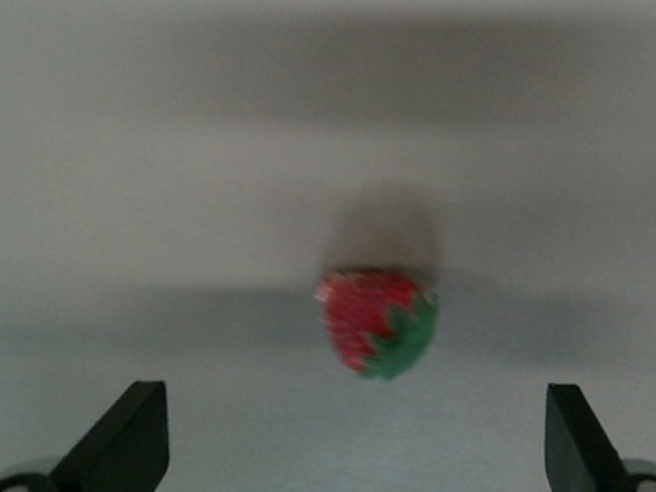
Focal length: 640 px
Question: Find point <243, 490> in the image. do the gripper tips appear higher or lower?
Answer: higher

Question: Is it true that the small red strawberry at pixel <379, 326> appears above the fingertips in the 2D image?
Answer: yes

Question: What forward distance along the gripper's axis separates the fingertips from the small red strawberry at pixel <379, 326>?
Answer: ~8mm

